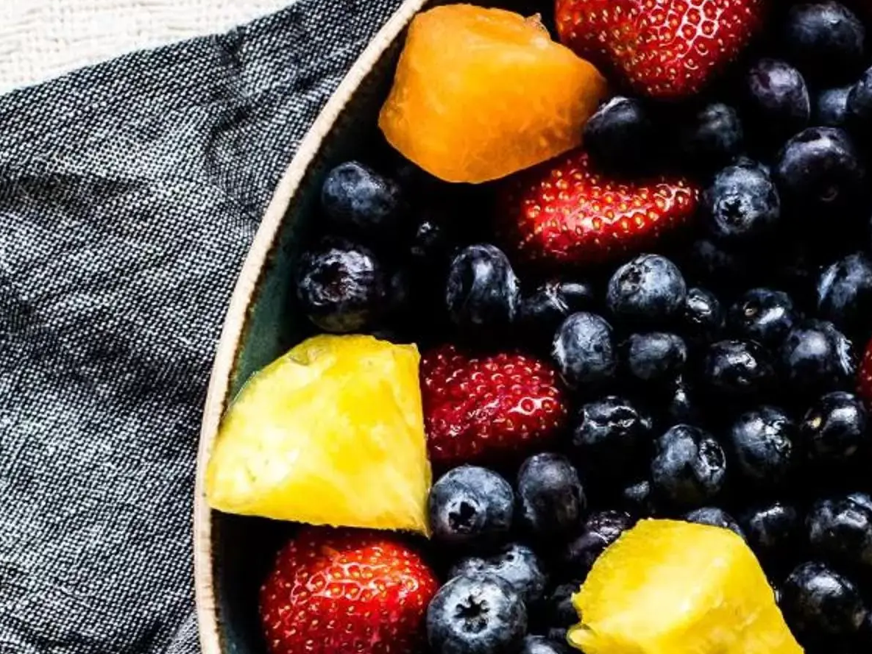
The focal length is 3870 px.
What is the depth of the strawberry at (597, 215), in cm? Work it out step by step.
Edges: (497, 207), (697, 207)
True size ≈ 3.5 cm
Apparent size = 697 − 497 = 200 px
Distance = focal length × true size ÷ apparent size = 3870 × 3.5 ÷ 200 = 67.7 cm
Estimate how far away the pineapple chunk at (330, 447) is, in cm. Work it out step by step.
Edges: (204, 468), (431, 470)
True size ≈ 3.9 cm
Apparent size = √((431 − 204)² + (470 − 468)²) = 227 px
Distance = focal length × true size ÷ apparent size = 3870 × 3.9 ÷ 227 = 66.5 cm
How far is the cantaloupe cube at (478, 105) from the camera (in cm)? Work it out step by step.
Edges: (387, 97), (606, 97)
True size ≈ 3.8 cm
Apparent size = 606 − 387 = 219 px
Distance = focal length × true size ÷ apparent size = 3870 × 3.8 ÷ 219 = 67.2 cm
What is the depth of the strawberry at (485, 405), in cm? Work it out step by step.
Edges: (422, 404), (568, 405)
True size ≈ 2.6 cm
Apparent size = √((568 − 422)² + (405 − 404)²) = 146 px
Distance = focal length × true size ÷ apparent size = 3870 × 2.6 ÷ 146 = 68.9 cm
